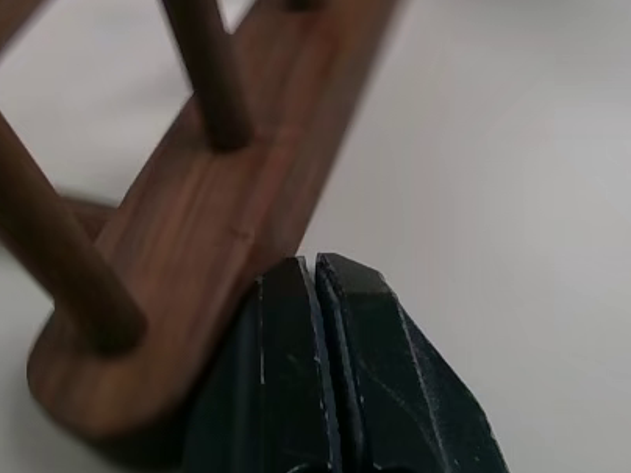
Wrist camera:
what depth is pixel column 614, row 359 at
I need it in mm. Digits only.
89
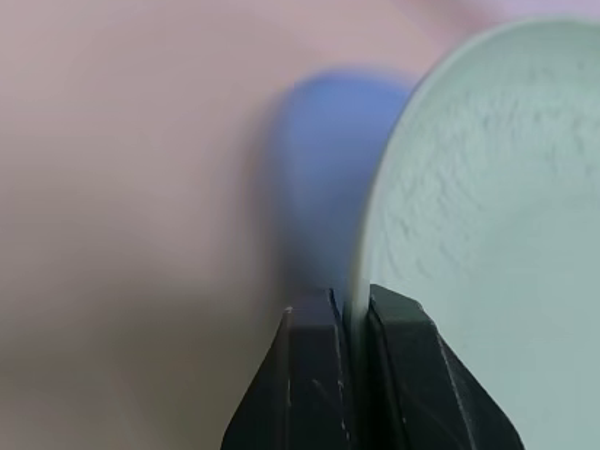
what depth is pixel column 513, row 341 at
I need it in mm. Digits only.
131
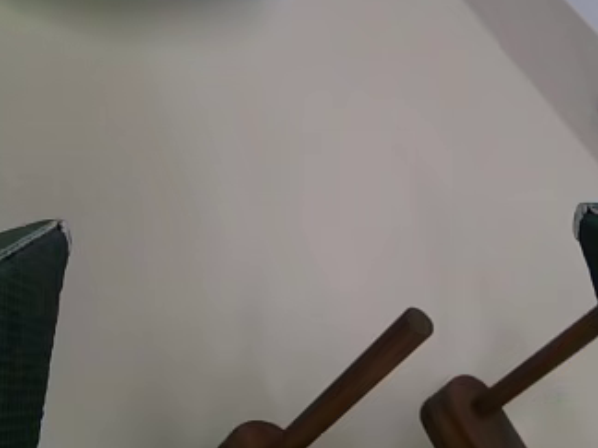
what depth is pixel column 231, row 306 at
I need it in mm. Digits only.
263
